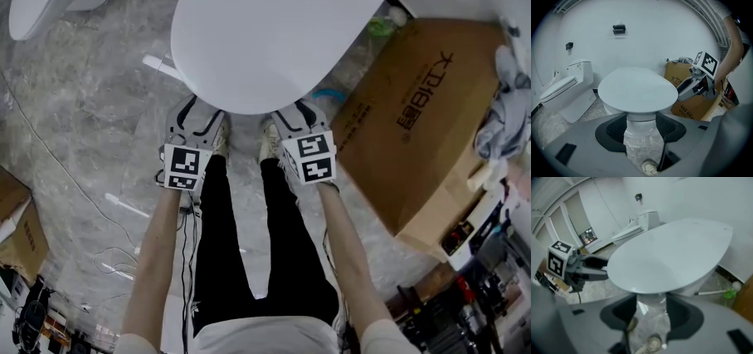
Which is the far one, point [656, 283] or point [641, 319]?
point [641, 319]
Distance from point [641, 319] to point [594, 282]? Give it in cm. No need to be exact.
about 99 cm
For the log: distance between point [621, 235] and point [656, 283]? Give it in cm. No need to be exact.
about 85 cm
Give the depth of point [594, 282] relative to the camera. Give it in cm. No need to be exact.
about 99 cm
Between point [615, 244] and point [641, 316], how far is it? Give it in cm. No need to be exact.
about 91 cm
